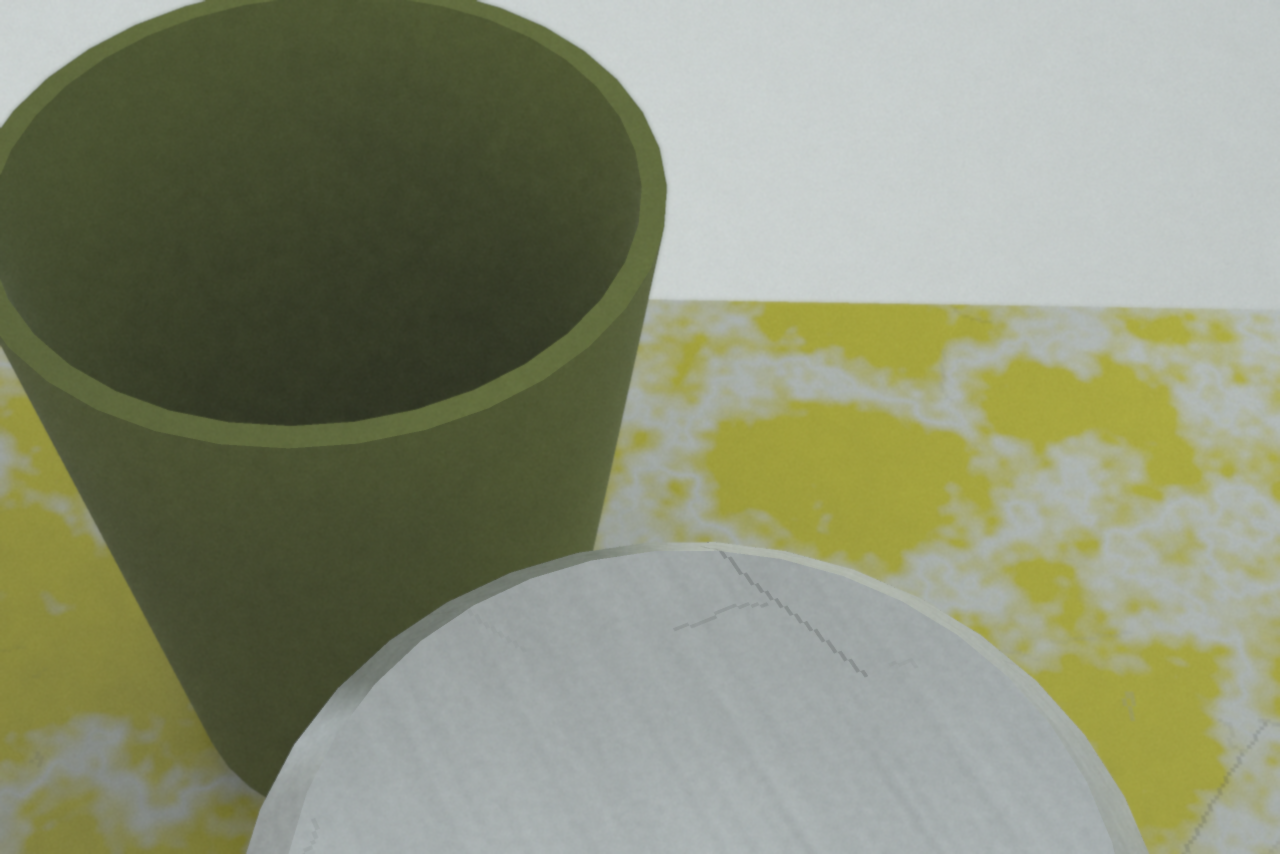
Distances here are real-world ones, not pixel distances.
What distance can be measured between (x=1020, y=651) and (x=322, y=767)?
17.8cm

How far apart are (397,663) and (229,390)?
13.9cm

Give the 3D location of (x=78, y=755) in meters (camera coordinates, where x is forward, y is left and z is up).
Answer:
(0.276, 0.082, -0.048)

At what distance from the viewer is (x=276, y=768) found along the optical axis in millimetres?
259

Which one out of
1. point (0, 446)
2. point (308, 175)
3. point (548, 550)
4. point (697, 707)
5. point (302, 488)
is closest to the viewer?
point (697, 707)

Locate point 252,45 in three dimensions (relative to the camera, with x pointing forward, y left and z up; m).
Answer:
(0.243, 0.050, 0.049)

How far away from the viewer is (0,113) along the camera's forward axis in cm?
132.2

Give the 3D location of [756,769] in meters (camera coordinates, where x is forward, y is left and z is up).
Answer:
(0.136, -0.008, -0.025)

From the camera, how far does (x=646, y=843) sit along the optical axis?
5.20 inches

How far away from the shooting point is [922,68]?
1.385 m

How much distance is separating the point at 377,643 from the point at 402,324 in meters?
0.065

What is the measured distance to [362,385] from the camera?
0.283m

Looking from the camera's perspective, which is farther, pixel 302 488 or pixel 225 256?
pixel 225 256

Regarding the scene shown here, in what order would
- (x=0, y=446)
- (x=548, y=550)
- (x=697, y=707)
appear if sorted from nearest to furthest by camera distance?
(x=697, y=707)
(x=548, y=550)
(x=0, y=446)

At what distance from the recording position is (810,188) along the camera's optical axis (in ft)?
4.241

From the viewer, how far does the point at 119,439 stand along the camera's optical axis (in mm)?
196

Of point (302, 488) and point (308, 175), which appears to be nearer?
point (302, 488)

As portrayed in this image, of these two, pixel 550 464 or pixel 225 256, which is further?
pixel 225 256

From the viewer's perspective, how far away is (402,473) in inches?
7.77

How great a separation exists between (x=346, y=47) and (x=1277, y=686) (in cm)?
16.9

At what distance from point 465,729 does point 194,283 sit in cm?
13.6

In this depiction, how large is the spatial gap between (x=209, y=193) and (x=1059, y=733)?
0.502ft

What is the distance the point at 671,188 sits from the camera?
1289 mm
